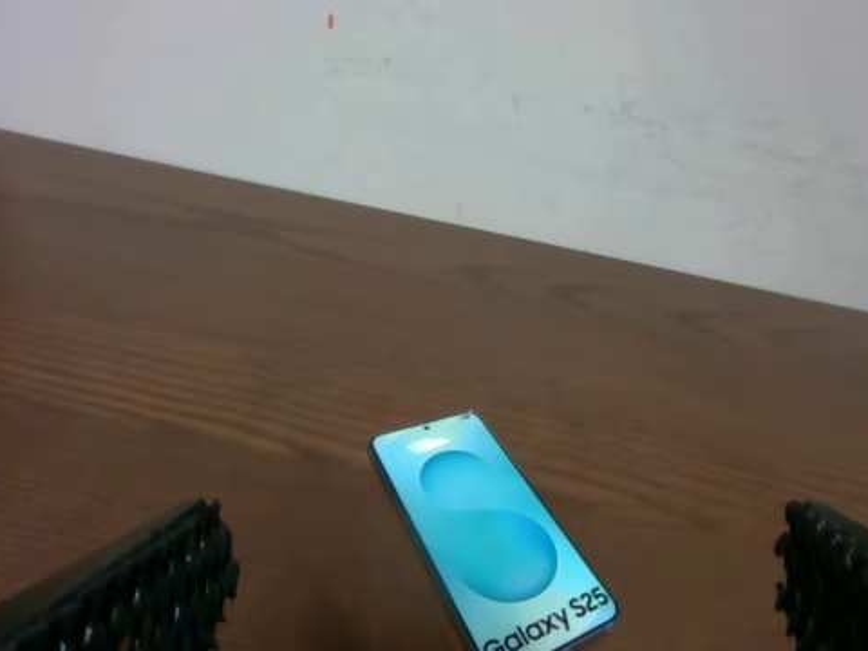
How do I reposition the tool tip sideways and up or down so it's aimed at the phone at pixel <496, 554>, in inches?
0 inches left / 6 inches down
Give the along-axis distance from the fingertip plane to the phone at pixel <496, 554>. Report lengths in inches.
roughly 5 inches
